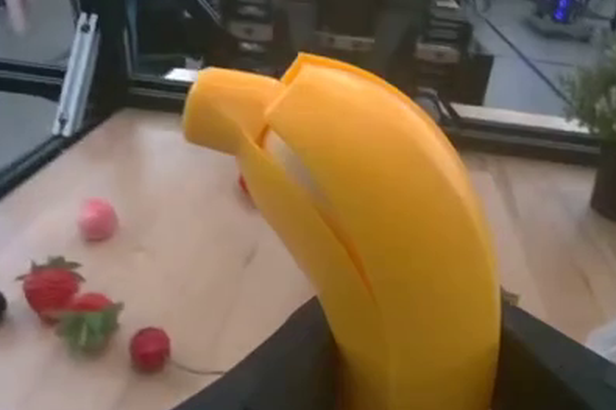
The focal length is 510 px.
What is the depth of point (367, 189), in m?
0.072
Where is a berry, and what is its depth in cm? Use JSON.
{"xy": [150, 340], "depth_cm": 30.3}
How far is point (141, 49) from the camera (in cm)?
66.8
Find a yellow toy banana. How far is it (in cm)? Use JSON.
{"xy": [354, 173], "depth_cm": 7.2}
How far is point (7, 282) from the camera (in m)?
0.359
